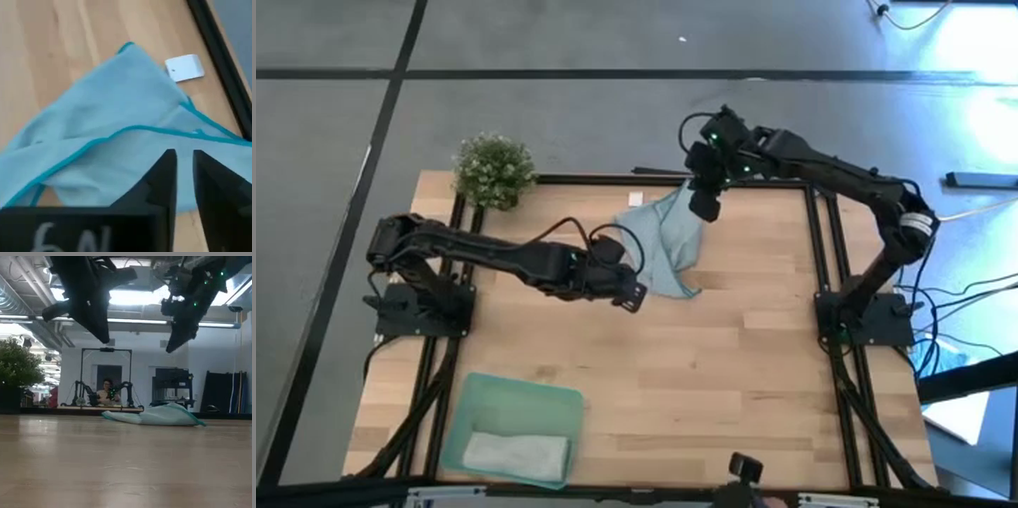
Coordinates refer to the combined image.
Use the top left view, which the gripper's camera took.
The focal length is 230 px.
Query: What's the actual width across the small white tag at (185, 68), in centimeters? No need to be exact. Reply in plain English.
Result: From the image, the width of the small white tag at (185, 68) is estimated at 5 centimeters.
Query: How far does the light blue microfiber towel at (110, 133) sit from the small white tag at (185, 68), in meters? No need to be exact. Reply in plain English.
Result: The real-world distance between the small white tag at (185, 68) and the light blue microfiber towel at (110, 133) is approximately 0.14 meters.
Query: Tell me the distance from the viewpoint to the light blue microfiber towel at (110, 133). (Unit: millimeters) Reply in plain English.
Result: The camera is separated from the light blue microfiber towel at (110, 133) by 293 millimeters.
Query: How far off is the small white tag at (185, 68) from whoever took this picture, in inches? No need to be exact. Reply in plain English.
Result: The range from the camera to the small white tag at (185, 68) is 13 inches.
